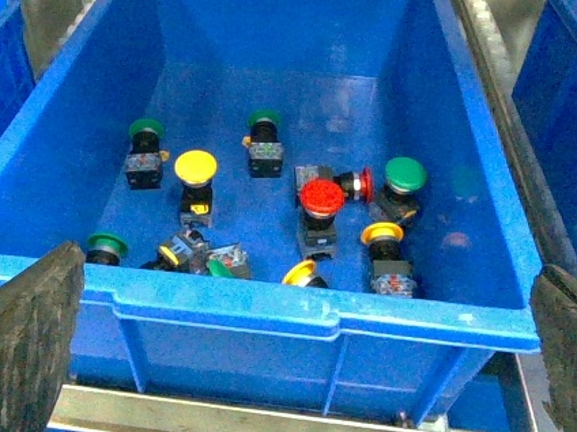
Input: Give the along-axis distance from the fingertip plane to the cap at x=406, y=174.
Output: Around 355 mm forward.
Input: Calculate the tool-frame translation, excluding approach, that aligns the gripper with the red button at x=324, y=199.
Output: It's 54 mm right and 216 mm down.
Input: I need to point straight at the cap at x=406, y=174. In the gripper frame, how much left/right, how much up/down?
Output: Shift 134 mm right and 208 mm down.
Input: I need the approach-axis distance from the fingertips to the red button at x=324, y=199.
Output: Approximately 327 mm.
